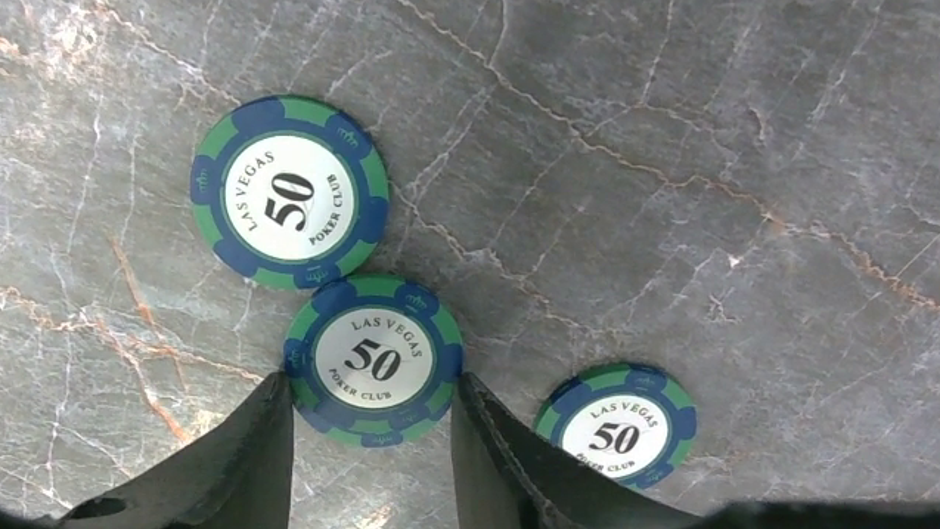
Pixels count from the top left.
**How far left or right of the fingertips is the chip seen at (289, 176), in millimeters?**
Left 16 mm.

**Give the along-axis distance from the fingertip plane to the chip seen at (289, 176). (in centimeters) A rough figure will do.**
2 cm.

